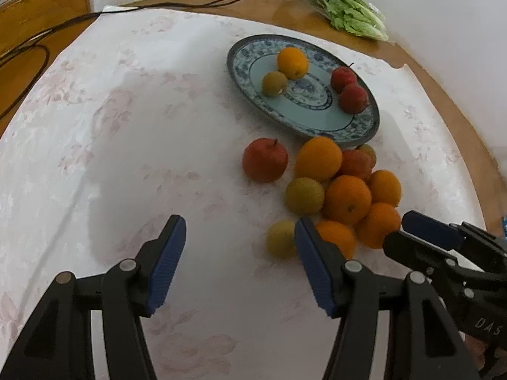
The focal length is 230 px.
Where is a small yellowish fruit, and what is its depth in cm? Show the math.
Position in the image: (275, 84)
Endpoints: (261, 84), (287, 84)
Apparent size = 287 - 261 = 26 px
Real size ≈ 2.4 cm
Distance = focal length · real size / apparent size = 230 · 2.4 / 26 = 21.2 cm
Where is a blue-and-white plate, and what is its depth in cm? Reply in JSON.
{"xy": [324, 130], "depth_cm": 20.2}
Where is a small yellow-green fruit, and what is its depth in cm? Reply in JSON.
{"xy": [280, 239], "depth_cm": 12.8}
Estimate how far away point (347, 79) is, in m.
0.22
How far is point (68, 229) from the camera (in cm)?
11.6
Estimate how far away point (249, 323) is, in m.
0.11
